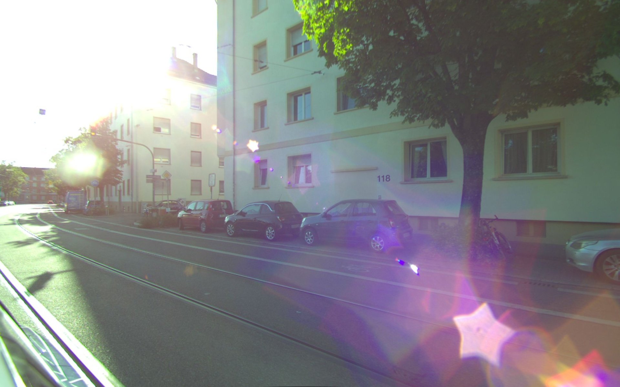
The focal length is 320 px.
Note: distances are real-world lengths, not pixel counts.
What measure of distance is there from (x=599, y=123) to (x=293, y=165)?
11.5 metres

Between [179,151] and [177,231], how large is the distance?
21351mm

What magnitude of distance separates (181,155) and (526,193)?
108ft

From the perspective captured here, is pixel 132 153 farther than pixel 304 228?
Yes

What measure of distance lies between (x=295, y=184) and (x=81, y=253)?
375 inches

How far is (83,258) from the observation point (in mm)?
8182

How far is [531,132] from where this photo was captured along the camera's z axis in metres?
9.88

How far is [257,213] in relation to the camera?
12.4 metres

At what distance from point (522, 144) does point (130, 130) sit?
114ft

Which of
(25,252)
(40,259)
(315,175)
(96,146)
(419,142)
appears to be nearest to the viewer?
(40,259)

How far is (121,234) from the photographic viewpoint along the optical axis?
14.3 meters

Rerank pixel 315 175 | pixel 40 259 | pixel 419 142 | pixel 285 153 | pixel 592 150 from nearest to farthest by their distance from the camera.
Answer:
1. pixel 40 259
2. pixel 592 150
3. pixel 419 142
4. pixel 315 175
5. pixel 285 153

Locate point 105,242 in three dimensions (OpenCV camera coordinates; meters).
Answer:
(-7.09, 1.73, 11.45)

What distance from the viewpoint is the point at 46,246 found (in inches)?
414

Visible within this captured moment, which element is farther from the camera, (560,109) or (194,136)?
(194,136)

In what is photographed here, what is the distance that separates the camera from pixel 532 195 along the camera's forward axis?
955 cm

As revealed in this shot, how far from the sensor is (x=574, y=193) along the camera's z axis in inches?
352

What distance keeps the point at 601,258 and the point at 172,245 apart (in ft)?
35.6

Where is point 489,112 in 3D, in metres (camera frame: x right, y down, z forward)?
(4.69, -2.00, 8.21)

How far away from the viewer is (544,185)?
9351mm

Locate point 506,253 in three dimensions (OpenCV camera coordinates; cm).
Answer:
(474, 140, 760)

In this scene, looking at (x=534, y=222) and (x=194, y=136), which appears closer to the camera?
(x=534, y=222)

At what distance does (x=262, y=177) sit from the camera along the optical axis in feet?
60.0
